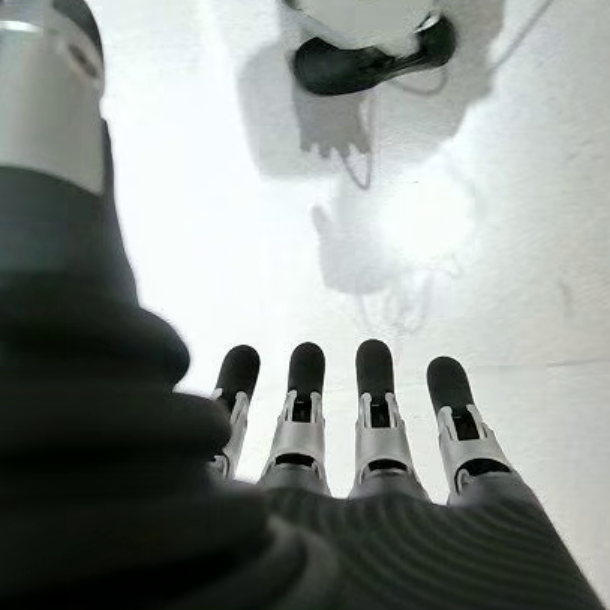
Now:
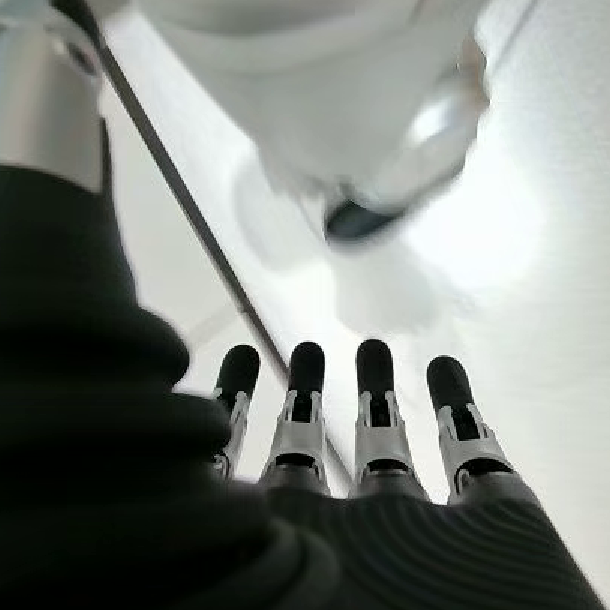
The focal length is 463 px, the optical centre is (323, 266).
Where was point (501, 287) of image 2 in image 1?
[334, 288]
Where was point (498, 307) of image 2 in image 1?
[326, 307]
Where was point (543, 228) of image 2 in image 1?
[384, 245]
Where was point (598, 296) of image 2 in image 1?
[415, 321]
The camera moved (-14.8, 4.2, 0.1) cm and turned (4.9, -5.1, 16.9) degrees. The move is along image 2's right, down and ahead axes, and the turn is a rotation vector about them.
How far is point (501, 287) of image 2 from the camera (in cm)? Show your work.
Same point in image 1: (334, 288)
Lens distortion: small
Corrected for the turn = (334, 288) rotated by (-4.9, 5.1, -16.9) degrees = (387, 317)
Shift in x = 387 - 501 = -114 px
Pixels from centre = 387 - 323 = 64 px
Depth = (focal length × move right - pixels from centre × move ahead) / shift = (463 × (-14.8) - 64 × 0.1) / (-114) = (-6852.4 - 6.4) / (-114) = -6858.8 / (-114) = 60.2 cm
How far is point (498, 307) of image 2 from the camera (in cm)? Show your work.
Same point in image 1: (326, 307)
Lens distortion: small
Corrected for the turn = (326, 307) rotated by (-4.9, 5.1, -16.9) degrees = (385, 338)
Shift in x = 385 - 498 = -113 px
Pixels from centre = 385 - 323 = 62 px
Depth = (focal length × move right - pixels from centre × move ahead) / shift = (463 × (-14.8) - 62 × 0.1) / (-113) = (-6852.4 - 6.2) / (-113) = -6858.6 / (-113) = 60.7 cm
